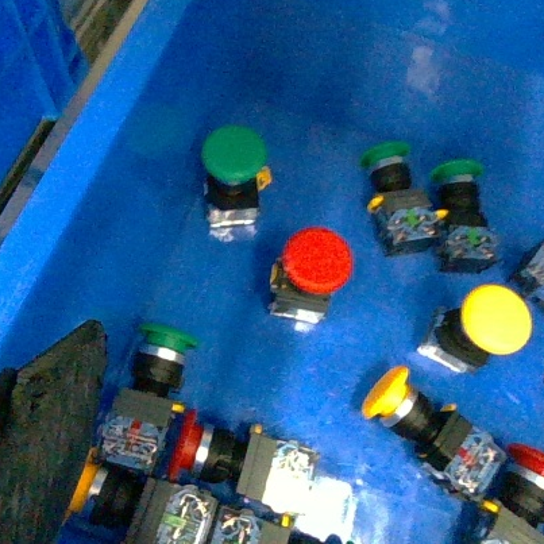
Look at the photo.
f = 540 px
Operator: Which side should I shove the yellow cap seen at <497, 320> from, right or left, so it slides out of the frame across the more distant side edge? Answer in JSON.
Robot: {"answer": "right"}
Operator: Fill the blank with left or right so the sentence is incorrect for the camera view: 'The gripper is not to the ___ of the yellow cap seen at <497, 320>.'
Answer in JSON.
Robot: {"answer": "left"}
